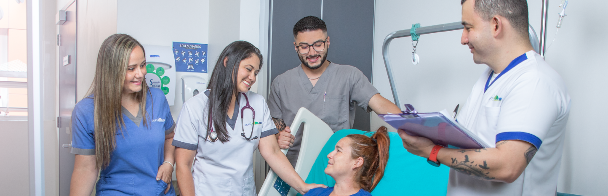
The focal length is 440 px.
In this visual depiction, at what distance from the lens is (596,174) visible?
1.78 metres

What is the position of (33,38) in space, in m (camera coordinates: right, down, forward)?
(-0.48, -0.11, 0.79)

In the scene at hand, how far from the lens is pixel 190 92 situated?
2.93 metres

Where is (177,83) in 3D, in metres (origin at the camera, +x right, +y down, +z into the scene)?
(-0.85, -0.09, 2.93)

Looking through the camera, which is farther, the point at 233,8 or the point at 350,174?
the point at 233,8

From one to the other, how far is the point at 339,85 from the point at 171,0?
1.43m

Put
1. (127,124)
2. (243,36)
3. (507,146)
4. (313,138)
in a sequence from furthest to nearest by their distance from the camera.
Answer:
(243,36)
(313,138)
(127,124)
(507,146)

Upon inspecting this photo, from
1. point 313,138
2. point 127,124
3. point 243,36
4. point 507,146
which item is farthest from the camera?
point 243,36

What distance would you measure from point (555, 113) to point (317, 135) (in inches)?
47.4

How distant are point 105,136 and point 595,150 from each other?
189 centimetres

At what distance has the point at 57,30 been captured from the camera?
12.2 ft

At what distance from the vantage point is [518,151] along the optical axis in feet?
2.94

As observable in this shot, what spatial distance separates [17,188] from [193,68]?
6.87ft

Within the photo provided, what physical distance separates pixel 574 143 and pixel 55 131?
12.4ft

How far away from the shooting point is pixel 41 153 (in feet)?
2.71

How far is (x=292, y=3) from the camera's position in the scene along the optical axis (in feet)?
9.09

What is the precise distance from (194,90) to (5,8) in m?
1.55

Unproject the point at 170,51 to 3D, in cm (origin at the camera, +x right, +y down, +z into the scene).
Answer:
(-87, -30, 286)

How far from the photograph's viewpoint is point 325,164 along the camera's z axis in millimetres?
1974

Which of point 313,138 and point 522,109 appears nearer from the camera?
point 522,109

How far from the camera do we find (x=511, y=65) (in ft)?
3.42

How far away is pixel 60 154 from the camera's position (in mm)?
3461

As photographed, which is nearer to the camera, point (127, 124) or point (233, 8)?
point (127, 124)
